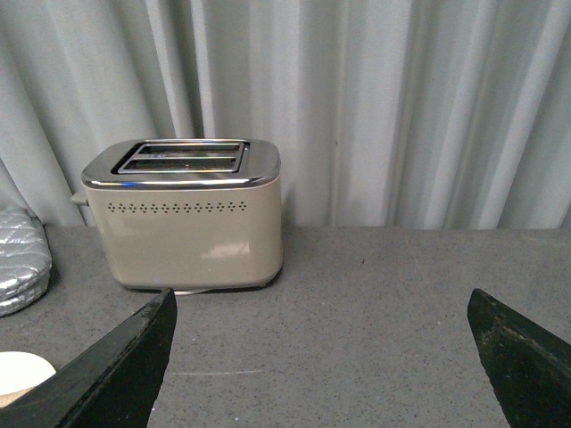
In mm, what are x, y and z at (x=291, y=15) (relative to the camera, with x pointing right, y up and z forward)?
(7, 288, 502)

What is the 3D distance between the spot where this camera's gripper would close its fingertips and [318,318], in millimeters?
387

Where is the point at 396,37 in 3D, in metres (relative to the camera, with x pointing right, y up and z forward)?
(0.157, 0.257, 0.501)

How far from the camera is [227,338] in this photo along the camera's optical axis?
1.449ft

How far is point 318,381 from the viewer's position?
0.389 m

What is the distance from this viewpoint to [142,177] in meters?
0.424

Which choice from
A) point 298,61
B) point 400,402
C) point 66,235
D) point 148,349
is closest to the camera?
point 148,349

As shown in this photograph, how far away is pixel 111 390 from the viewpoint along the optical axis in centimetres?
6.8

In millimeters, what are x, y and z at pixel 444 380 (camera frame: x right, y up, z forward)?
(175, -179, 388)

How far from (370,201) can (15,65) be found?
0.619m

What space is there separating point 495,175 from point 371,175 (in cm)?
21.8

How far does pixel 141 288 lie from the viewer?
19.85 inches

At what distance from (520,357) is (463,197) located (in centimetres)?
65.7

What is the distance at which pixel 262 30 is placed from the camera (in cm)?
54.7

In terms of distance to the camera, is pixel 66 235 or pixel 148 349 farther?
pixel 66 235

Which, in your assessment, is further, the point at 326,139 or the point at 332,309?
the point at 326,139

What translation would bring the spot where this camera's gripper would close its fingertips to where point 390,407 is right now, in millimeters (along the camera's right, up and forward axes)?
(99, -171, 261)

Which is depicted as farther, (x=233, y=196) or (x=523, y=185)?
(x=523, y=185)

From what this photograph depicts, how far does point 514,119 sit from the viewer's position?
569 mm

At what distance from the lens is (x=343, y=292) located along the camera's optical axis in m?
0.514

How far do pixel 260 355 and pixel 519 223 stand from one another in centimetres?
58.0

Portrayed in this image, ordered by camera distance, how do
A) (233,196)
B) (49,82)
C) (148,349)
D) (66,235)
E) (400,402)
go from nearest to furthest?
(148,349)
(400,402)
(233,196)
(49,82)
(66,235)

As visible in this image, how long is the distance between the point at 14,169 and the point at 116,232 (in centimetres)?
31.0

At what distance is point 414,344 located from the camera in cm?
43.0

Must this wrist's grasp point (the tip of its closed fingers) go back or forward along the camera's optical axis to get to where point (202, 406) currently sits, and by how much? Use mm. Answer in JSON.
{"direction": "forward", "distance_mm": 264}

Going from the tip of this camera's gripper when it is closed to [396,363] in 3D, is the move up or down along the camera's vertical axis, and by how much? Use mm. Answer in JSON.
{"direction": "down", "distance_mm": 145}

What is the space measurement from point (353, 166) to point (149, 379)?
0.592 meters
